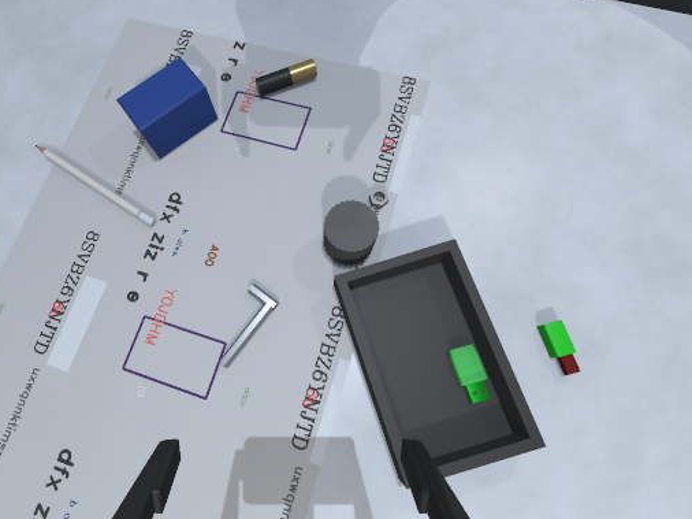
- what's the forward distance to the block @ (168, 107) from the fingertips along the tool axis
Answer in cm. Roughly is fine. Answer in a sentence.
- Along where the gripper points, the separation between its tips and the block @ (168, 107) is 23cm.
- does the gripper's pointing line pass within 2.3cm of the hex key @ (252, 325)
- no
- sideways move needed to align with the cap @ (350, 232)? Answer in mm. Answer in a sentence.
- The off-center distance of the cap @ (350, 232) from the gripper centerline is 41mm right.
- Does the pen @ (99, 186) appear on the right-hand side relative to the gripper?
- no
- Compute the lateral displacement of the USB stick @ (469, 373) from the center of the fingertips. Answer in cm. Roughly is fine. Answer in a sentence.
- The horizontal offset in the image from the tool tip to the USB stick @ (469, 373) is 12cm right.
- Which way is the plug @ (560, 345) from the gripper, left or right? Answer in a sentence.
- The side of the gripper that the plug @ (560, 345) is on is the right.
